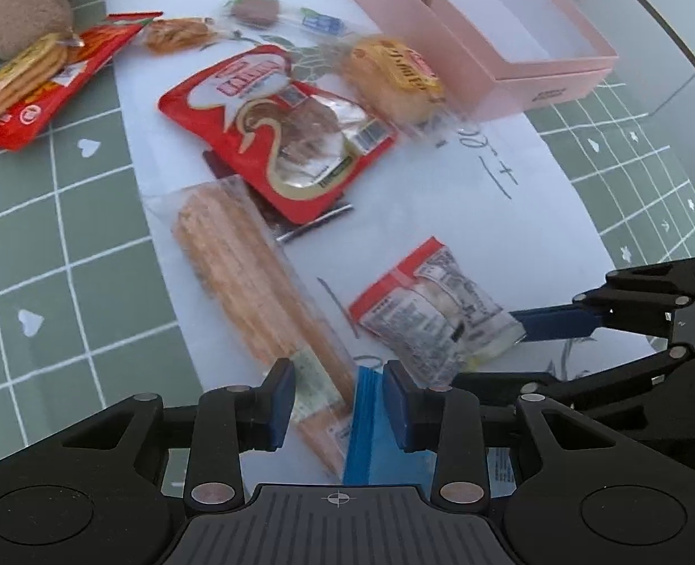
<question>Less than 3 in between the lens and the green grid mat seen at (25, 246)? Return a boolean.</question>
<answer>false</answer>
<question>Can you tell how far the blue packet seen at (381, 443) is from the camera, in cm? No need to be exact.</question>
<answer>13 cm</answer>
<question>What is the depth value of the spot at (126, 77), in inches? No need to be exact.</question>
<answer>9 in</answer>
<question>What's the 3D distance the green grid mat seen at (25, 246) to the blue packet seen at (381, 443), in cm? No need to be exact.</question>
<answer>20 cm</answer>
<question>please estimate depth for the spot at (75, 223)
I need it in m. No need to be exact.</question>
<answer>0.19 m</answer>
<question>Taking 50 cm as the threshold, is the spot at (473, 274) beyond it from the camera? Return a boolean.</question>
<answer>false</answer>
